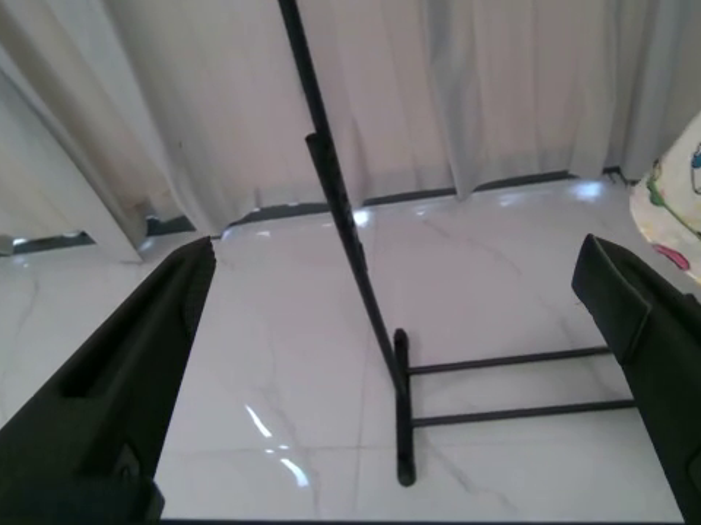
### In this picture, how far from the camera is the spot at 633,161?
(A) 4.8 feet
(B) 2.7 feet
A

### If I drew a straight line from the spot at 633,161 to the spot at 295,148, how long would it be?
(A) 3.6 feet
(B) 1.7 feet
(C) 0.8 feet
A

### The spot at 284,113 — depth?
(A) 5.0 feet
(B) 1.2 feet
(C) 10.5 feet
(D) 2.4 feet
A

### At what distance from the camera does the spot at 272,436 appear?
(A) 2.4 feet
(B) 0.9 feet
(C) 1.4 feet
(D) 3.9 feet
D

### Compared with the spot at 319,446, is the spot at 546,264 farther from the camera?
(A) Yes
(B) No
A

